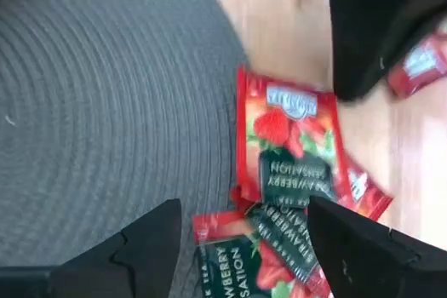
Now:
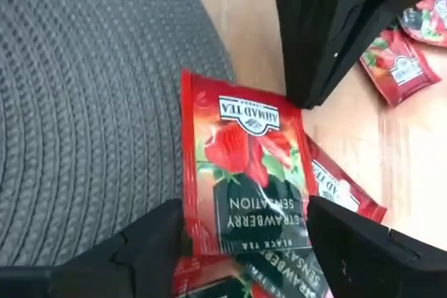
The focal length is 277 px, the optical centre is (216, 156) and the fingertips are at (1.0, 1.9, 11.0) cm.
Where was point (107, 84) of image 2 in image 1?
[148, 83]
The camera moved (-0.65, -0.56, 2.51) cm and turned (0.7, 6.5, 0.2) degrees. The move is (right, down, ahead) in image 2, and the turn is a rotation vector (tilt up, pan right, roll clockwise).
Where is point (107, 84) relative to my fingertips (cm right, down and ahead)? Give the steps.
In image 1: (148, 83)
Lens distortion: small
Corrected for the turn = (148, 83) rotated by (-0.7, -6.5, -0.2) degrees = (114, 84)
Parallax in x = 114 - 107 = 7 px, too small to triangulate
Estimated depth ≈ 11.6 cm
Right of the camera = (x - centre x) × depth / focal length = (107 - 216) × 11.6 / 277 = -4.6 cm
Down from the camera = (y - centre y) × depth / focal length = (84 - 156) × 11.6 / 277 = -3.0 cm
From the fingertips = (right, down, depth) - fingertips = (-4.6, -3.0, 11.6) - (1.0, 1.9, 11.0) = (-5.6, -4.9, 0.6) cm
If I closed now, would that point be between the fingertips? no
